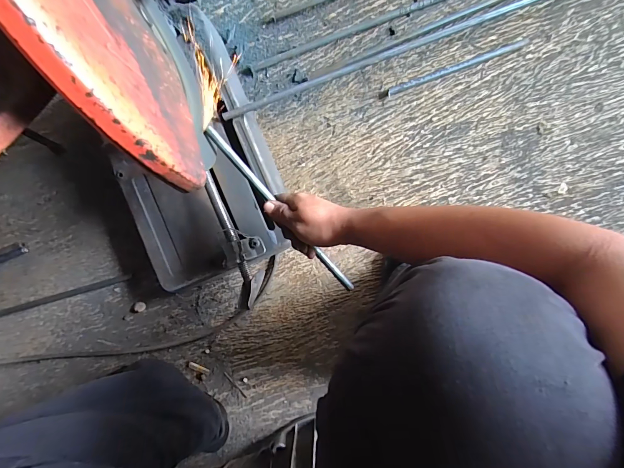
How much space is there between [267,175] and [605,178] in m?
0.584

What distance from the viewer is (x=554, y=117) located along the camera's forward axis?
1.833ft

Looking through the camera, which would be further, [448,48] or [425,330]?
[448,48]

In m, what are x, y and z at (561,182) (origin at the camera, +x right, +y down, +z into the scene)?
(0.439, -0.092, 0.558)

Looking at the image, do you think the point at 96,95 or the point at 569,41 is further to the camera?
the point at 569,41

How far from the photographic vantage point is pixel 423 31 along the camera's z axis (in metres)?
0.570

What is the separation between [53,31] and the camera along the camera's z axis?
0.168 meters

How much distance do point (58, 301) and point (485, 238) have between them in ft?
2.486

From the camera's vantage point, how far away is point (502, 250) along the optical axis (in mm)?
257

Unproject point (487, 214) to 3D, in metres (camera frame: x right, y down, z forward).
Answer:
(0.149, -0.017, 0.269)

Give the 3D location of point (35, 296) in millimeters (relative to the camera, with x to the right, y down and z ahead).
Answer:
(-547, 123, 631)

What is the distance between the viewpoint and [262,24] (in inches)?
23.45

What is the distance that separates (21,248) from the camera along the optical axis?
0.625 meters

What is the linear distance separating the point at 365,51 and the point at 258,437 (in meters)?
0.747

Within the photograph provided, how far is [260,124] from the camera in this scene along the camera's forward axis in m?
0.598

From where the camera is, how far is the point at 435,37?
523 millimetres

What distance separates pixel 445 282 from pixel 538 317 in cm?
4.7

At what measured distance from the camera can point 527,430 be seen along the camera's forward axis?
13.7 cm

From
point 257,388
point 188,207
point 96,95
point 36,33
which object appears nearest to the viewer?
point 36,33

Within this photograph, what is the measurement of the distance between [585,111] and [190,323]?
81.5 centimetres

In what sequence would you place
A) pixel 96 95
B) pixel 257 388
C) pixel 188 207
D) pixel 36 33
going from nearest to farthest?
pixel 36 33 → pixel 96 95 → pixel 188 207 → pixel 257 388

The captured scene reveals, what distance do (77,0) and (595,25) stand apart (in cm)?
76.0
